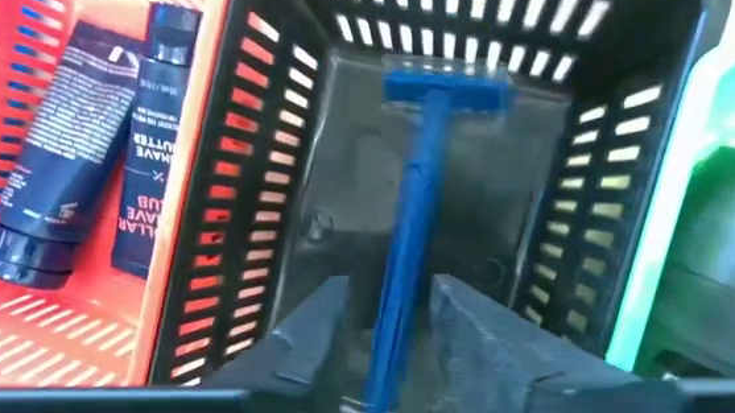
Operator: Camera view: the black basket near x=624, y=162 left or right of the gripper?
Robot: right
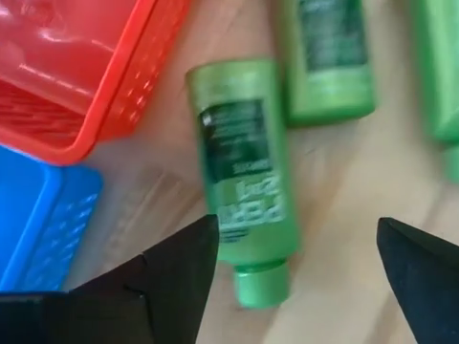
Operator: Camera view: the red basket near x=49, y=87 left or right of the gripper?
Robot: left
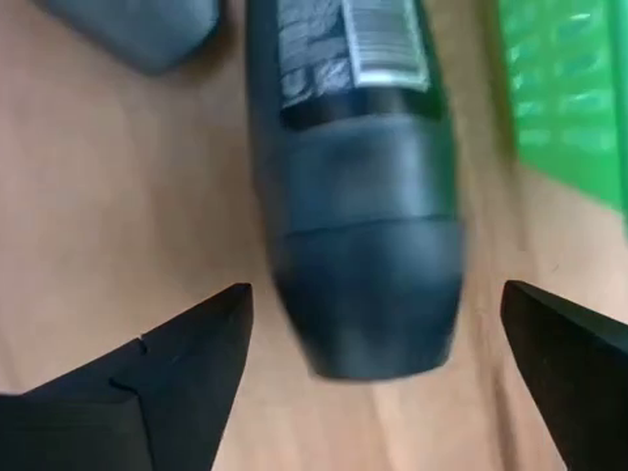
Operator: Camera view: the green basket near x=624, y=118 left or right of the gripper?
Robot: right
